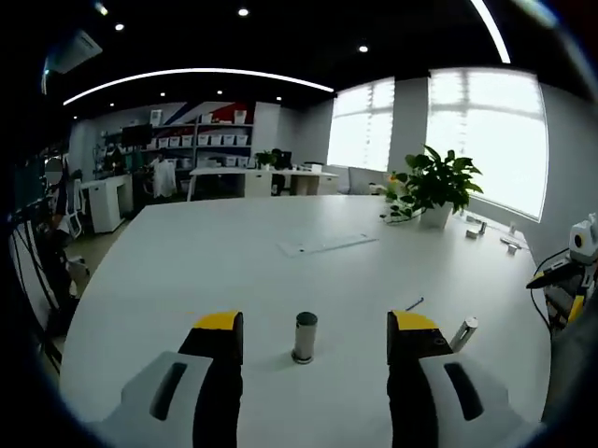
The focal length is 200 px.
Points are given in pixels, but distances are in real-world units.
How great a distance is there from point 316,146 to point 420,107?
9.538 feet

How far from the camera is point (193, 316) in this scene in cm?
21.0

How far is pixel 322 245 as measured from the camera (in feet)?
1.59

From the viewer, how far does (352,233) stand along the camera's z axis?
0.58 meters

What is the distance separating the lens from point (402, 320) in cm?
8.4

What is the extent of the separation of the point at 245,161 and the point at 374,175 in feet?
13.23

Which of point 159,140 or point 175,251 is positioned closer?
point 175,251

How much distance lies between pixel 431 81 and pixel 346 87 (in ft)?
6.62

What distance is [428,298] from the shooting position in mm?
294

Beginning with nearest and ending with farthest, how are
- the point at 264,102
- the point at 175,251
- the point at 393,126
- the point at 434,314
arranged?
the point at 434,314, the point at 175,251, the point at 393,126, the point at 264,102

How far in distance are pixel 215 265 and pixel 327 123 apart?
4.65 metres

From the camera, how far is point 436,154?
2.282ft

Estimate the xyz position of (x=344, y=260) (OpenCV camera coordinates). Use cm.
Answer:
(7.0, 7.1, 41.4)

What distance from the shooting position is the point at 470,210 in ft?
5.86

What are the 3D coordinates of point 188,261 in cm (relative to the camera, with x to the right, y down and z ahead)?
(-24.4, 6.8, 33.3)

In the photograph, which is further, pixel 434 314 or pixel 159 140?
pixel 159 140

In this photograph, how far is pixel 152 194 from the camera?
2946 mm

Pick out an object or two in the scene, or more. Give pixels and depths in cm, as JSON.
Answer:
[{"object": "bare metal pin", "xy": [305, 338], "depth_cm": 16.4}]
